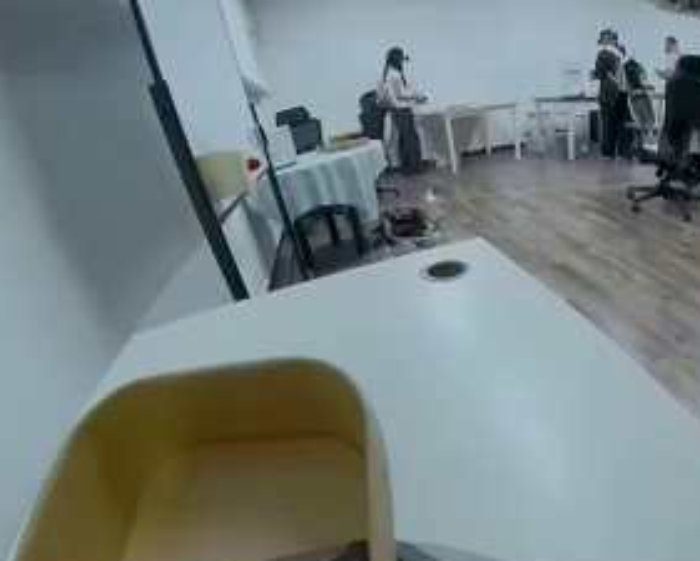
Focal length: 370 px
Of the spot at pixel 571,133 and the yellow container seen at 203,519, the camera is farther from the spot at pixel 571,133.
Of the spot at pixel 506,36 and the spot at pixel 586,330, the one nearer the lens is the spot at pixel 586,330.
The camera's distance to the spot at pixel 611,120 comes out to 2.87m.
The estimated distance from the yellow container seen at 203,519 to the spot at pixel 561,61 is 4.58m.
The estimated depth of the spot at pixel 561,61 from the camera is 3.37m.
